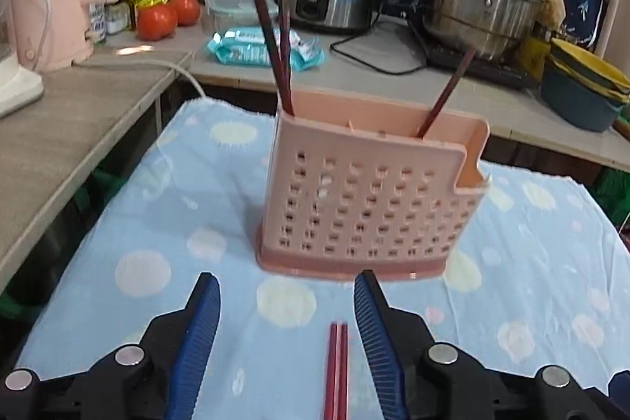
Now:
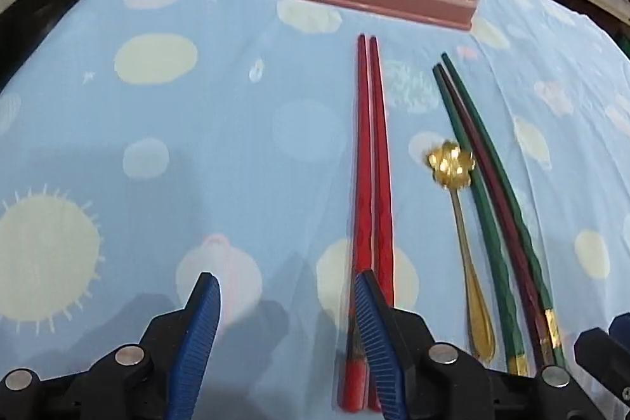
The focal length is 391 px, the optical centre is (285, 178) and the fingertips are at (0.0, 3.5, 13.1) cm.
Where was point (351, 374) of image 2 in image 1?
out of view
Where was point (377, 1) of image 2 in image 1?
[352, 270]
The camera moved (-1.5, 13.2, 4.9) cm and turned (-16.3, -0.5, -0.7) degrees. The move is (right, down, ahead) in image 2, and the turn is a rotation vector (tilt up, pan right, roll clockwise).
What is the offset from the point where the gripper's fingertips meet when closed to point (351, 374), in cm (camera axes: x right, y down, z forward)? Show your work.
Same point in image 1: out of view, so can't triangulate
Depth ≈ 13.4 cm
Right of the camera ≈ 2.5 cm
Down from the camera ≈ 7.5 cm
Offset = (right, down, depth) - fingertips = (2.5, 7.5, 13.4) - (0.0, 3.5, 13.1) = (2.5, 4.0, 0.3) cm
Between the fingers? no
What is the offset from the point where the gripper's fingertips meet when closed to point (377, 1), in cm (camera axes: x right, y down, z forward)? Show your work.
Same point in image 1: (352, 270)
Lens distortion: too large to triangulate
Depth ≈ 29.3 cm
Right of the camera ≈ 7.6 cm
Down from the camera ≈ -14.6 cm
Offset = (right, down, depth) - fingertips = (7.6, -14.6, 29.3) - (0.0, 3.5, 13.1) = (7.6, -18.1, 16.2) cm
Between the fingers? no
